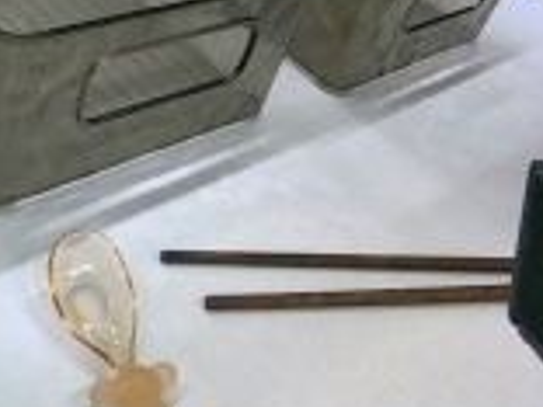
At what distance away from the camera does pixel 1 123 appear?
234 mm

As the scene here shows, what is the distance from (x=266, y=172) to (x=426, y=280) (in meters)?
0.08

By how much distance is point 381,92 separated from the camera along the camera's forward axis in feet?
1.34

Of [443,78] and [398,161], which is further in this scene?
[443,78]

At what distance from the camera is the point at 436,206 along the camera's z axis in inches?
13.82

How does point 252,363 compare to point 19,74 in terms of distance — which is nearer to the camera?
point 19,74

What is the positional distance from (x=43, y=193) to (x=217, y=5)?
9.5 cm

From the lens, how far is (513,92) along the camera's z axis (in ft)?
1.50

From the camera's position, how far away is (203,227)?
292 mm

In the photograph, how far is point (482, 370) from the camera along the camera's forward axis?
0.950ft

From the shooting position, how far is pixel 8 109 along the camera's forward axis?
0.23 meters

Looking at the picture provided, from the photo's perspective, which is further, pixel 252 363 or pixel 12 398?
pixel 252 363

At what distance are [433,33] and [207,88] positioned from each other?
174 mm

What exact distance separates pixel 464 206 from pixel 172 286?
155 mm

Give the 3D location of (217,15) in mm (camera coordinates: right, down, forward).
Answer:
(-20, -69, 273)

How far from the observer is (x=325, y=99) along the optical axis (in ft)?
1.26

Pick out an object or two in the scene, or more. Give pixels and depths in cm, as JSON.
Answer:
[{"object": "spoon", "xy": [140, 401], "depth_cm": 22.1}]

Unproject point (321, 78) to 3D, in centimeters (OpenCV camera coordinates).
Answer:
(2.5, -6.5, 39.1)
